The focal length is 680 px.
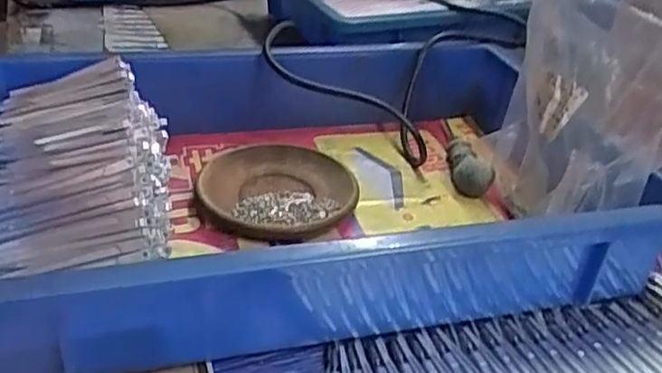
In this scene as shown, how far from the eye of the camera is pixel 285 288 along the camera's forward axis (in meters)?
0.339

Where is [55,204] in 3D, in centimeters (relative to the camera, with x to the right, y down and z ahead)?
(-16.2, 1.0, 39.8)

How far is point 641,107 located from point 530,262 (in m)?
0.118

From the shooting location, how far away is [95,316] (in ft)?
1.033

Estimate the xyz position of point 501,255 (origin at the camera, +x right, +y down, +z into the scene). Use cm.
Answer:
(9.7, 3.9, 38.5)

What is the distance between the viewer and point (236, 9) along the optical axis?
2.889 feet

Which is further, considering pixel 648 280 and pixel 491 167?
pixel 491 167

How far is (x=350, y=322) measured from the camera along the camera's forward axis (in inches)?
15.12

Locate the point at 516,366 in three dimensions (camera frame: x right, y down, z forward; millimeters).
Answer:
(101, 98, 370)

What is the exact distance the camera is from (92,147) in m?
0.420

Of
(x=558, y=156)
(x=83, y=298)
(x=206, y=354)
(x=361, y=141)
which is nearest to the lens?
(x=83, y=298)

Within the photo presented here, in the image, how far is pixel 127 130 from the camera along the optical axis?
421mm

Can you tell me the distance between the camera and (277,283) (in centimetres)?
33.5

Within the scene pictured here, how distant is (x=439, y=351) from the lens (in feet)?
1.236

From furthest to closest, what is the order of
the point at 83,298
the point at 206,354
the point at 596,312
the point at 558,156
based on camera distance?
the point at 558,156 → the point at 596,312 → the point at 206,354 → the point at 83,298

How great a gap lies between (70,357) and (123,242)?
74 mm

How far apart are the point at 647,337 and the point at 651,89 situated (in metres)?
0.150

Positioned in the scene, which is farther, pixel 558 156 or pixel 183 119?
pixel 183 119

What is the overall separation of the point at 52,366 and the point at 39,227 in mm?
92

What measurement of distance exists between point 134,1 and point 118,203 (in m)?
0.563

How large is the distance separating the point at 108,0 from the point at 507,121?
21.73 inches

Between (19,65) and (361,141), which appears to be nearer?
(19,65)

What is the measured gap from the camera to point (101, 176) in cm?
40.4
